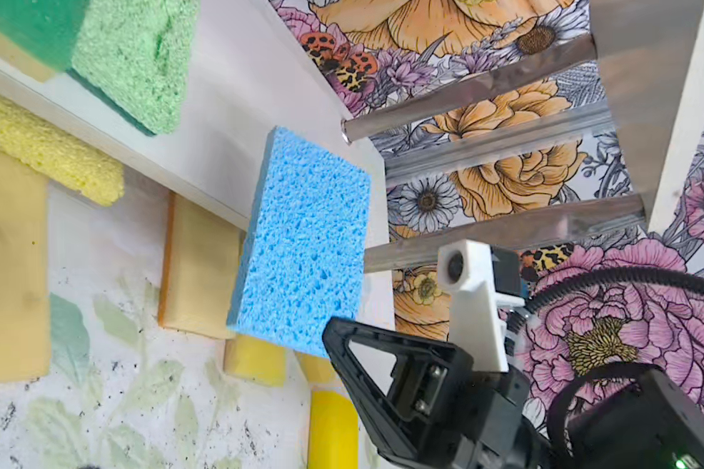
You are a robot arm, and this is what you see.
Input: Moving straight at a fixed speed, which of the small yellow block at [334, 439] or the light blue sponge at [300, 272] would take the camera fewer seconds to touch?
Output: the light blue sponge
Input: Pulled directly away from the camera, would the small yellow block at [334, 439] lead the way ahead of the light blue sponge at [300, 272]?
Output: yes
